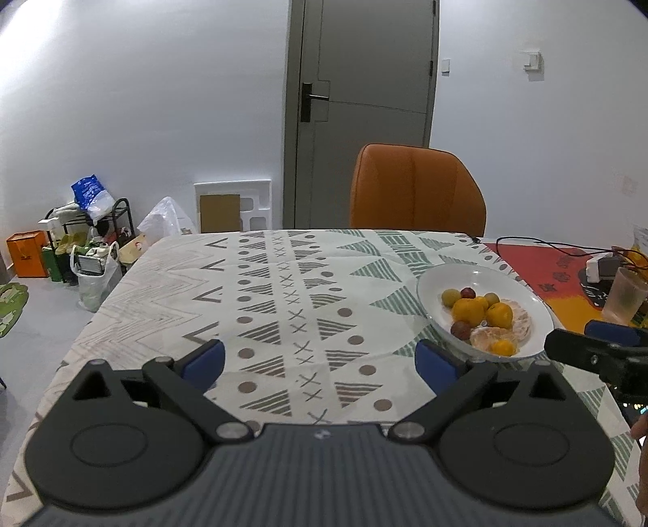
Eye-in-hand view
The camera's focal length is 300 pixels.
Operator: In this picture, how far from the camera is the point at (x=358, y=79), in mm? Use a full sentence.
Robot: The camera is separated from the point at (x=358, y=79) by 1470 millimetres.
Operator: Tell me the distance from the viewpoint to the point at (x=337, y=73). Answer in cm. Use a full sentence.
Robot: Relative to the camera, the point at (x=337, y=73) sits at a depth of 144.3 centimetres.
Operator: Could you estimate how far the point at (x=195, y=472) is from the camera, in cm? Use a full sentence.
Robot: Measured from the camera, the point at (x=195, y=472) is 4.4 centimetres away.
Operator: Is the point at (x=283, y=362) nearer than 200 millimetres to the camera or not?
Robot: nope
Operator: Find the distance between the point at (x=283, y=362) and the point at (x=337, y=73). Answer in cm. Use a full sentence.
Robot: The estimated distance from the point at (x=337, y=73) to the point at (x=283, y=362) is 166.2 centimetres.
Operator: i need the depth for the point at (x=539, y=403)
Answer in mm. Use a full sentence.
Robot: The range from the camera to the point at (x=539, y=403) is 58 millimetres.
